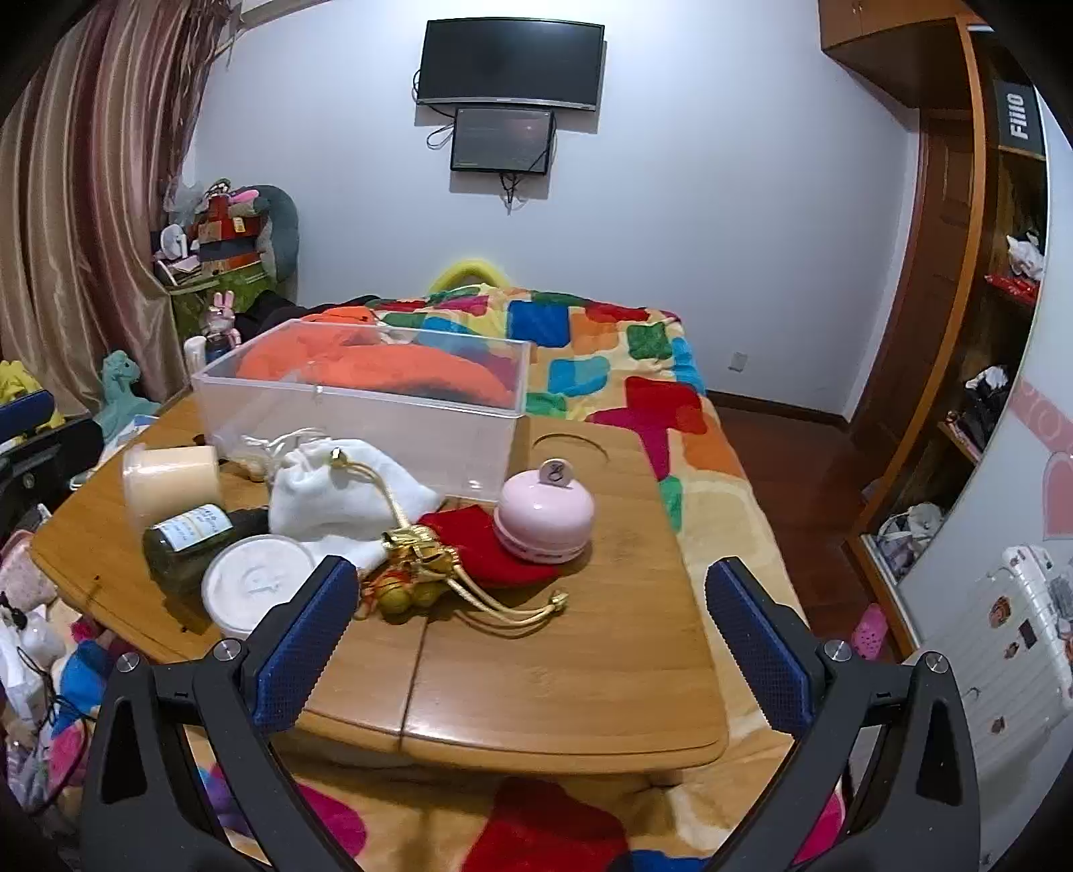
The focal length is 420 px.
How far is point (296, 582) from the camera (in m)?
0.166
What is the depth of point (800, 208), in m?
1.361
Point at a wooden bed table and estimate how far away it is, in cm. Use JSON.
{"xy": [550, 671], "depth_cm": 18.4}
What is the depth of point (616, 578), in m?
0.244
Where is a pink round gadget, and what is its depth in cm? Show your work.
Location: (543, 512)
Edge pixels: (498, 538), (591, 495)
Size in the image = sqrt((591 - 498)^2 + (538 - 495)^2) = 102 px
Real size ≈ 6.2 cm
Distance from the camera = focal length * real size / size in the image = 420 * 6.2 / 102 = 25.5 cm
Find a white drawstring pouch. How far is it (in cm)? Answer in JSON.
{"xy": [341, 496], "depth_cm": 21.4}
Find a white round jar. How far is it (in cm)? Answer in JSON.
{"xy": [257, 584], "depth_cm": 15.8}
